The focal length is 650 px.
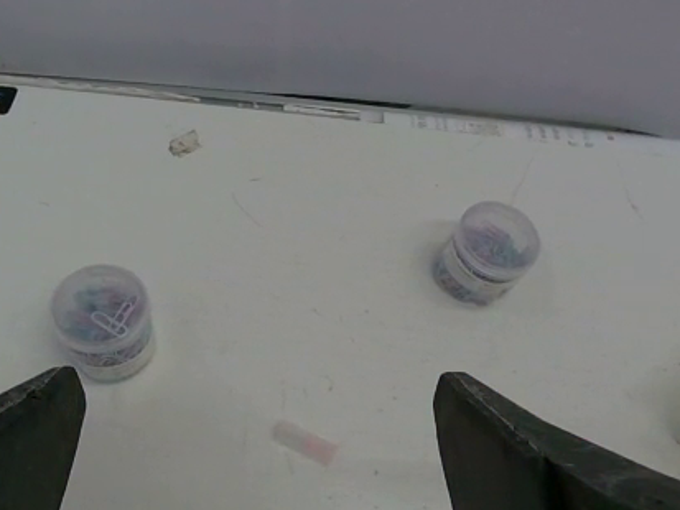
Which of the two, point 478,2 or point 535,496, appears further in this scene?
point 478,2

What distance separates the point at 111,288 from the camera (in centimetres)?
38.8

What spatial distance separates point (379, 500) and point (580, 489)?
13.04 inches

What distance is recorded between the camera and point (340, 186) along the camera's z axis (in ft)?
1.76

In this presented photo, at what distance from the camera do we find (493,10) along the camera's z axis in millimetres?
554

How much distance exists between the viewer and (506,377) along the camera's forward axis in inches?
17.89

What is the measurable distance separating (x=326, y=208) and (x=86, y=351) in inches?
8.90

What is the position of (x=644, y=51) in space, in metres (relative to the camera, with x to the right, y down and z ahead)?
(0.255, -0.170, 0.584)

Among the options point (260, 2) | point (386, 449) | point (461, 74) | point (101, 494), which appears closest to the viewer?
point (101, 494)

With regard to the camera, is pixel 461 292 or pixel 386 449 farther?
pixel 461 292

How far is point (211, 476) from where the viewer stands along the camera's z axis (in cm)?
38.1

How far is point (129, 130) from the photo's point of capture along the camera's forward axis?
54.1cm

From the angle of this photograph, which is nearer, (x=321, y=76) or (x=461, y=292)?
(x=461, y=292)

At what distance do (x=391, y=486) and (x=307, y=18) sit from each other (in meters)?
0.38

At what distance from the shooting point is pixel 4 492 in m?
0.10

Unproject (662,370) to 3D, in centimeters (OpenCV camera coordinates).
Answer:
(23.0, 8.4, 47.7)

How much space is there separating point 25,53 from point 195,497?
0.43 metres

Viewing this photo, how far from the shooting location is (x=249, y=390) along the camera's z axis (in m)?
0.42

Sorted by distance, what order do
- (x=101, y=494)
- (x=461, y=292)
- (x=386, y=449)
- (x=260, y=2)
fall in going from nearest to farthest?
1. (x=101, y=494)
2. (x=386, y=449)
3. (x=461, y=292)
4. (x=260, y=2)

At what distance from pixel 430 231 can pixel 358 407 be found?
6.50 inches

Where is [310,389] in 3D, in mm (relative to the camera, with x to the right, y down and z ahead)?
(-20, 90, 426)

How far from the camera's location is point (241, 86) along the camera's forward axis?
61.1 centimetres

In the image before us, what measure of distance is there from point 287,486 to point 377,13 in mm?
385
